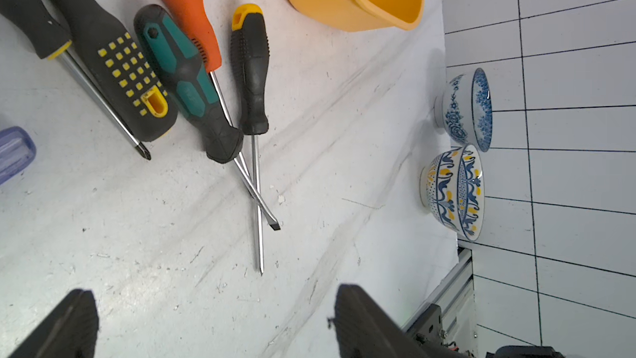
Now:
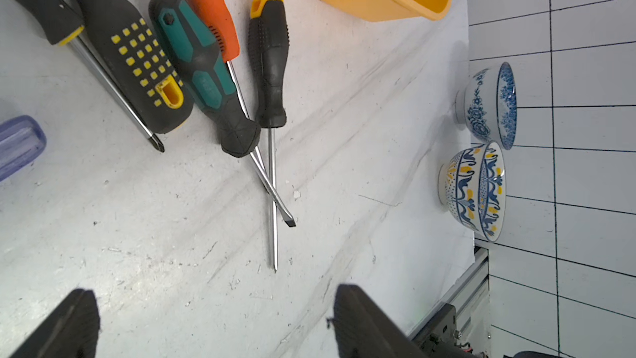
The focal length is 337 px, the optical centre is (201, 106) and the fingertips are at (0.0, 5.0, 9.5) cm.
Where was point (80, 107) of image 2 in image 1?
[69, 117]
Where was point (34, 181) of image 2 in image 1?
[24, 189]
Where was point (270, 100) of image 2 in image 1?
[253, 108]
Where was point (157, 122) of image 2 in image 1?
[143, 131]
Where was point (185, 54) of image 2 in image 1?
[169, 65]
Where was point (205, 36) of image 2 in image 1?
[188, 48]
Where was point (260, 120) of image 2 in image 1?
[243, 128]
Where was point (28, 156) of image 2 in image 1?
[18, 165]
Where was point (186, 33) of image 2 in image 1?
[170, 45]
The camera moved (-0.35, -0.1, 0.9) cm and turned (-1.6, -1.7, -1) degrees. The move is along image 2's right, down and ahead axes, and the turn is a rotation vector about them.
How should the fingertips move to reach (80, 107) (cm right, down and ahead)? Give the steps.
Match in image 1: (69, 117)
Lens distortion: small
Corrected for the turn = (69, 117) rotated by (1.6, 1.7, 1) degrees = (80, 105)
Disparity in y = 105 − 107 = -2 px, too small to triangulate
Estimated depth ≈ 16.5 cm
Right of the camera = (x − centre x) × depth / focal length = (80 − 201) × 16.5 / 337 = -5.9 cm
Down from the camera = (y − centre y) × depth / focal length = (107 − 106) × 16.5 / 337 = 0.0 cm
Offset = (right, down, depth) − fingertips = (-5.9, 0.0, 16.5) − (0.0, 5.0, 9.5) = (-5.9, -5.0, 7.0) cm
Between the fingers? no
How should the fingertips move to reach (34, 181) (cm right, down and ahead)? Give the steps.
Match in image 1: (24, 189)
Lens distortion: small
Corrected for the turn = (24, 189) rotated by (1.6, 1.7, 1) degrees = (36, 175)
Disparity in y = 175 − 181 = -6 px, too small to triangulate
Estimated depth ≈ 15.1 cm
Right of the camera ≈ -7.5 cm
Down from the camera ≈ 3.1 cm
Offset = (right, down, depth) − fingertips = (-7.5, 3.1, 15.1) − (0.0, 5.0, 9.5) = (-7.5, -1.9, 5.6) cm
Between the fingers? no
